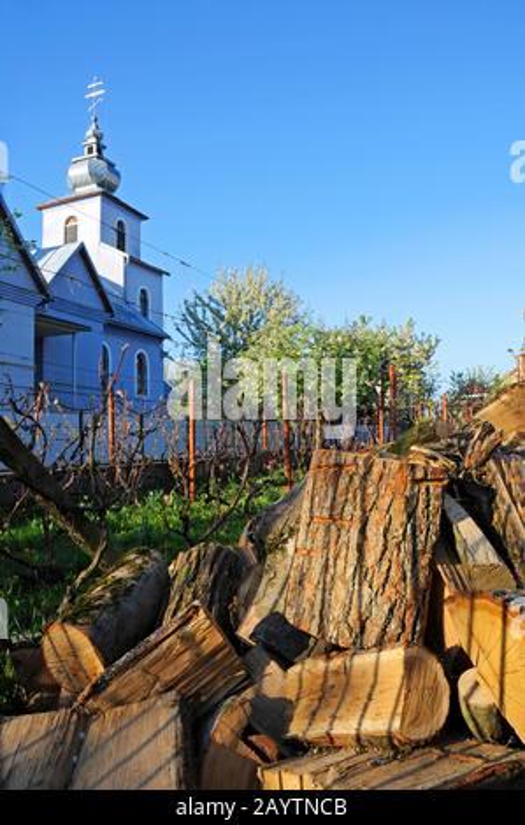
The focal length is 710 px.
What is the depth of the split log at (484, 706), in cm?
229.7
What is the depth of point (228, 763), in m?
2.203
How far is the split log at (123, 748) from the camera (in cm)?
219.7
